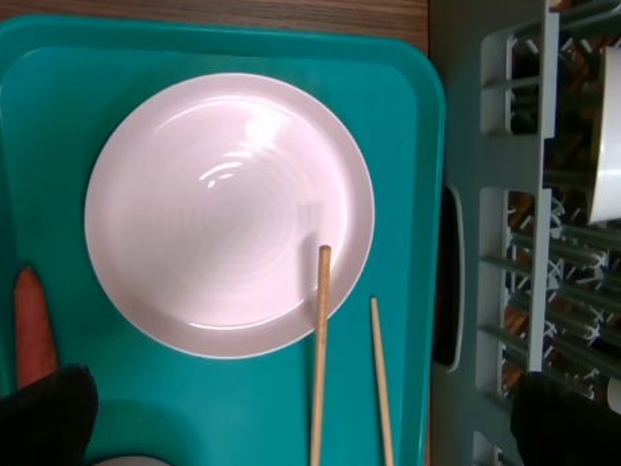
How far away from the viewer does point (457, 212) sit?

32.4 centimetres

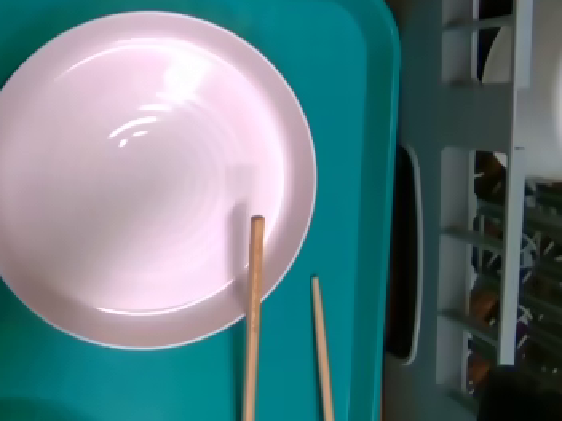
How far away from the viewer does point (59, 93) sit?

26.2 centimetres

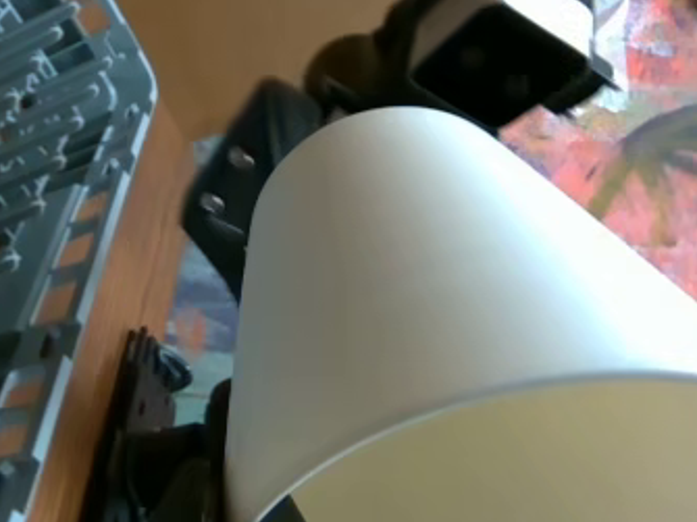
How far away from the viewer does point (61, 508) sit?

46.3 centimetres

